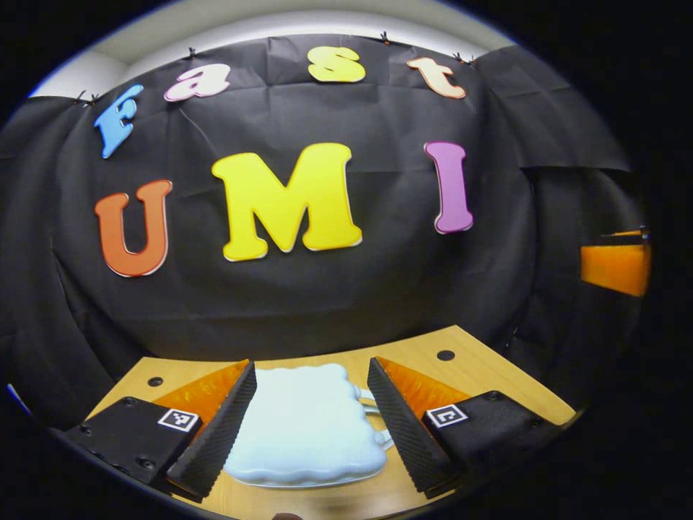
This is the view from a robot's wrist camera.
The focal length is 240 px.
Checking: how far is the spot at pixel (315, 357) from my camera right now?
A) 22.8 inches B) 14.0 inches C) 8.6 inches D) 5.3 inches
A)
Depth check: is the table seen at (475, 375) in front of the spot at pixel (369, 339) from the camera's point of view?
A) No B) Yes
B)
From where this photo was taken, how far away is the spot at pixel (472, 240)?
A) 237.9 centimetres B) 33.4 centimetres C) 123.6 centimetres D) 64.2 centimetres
D)
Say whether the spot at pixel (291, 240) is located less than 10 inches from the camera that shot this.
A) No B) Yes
A)
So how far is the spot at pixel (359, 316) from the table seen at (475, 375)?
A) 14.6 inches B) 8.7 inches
A)
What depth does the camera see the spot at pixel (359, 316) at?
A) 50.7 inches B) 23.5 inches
B)
